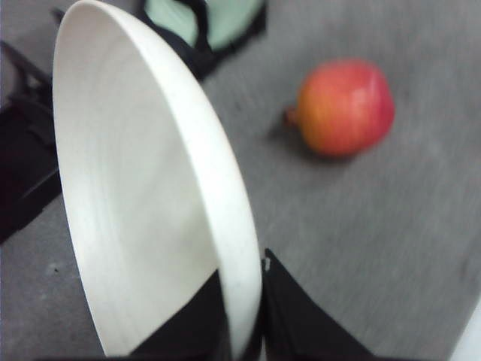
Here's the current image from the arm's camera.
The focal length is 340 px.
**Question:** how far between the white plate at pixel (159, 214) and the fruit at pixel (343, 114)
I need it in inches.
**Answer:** 6.2 inches

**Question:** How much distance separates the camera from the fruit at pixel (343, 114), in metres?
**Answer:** 0.259 metres

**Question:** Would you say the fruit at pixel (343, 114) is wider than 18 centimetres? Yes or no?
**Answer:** No

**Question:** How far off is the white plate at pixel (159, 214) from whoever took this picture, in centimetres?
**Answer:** 18.3 centimetres

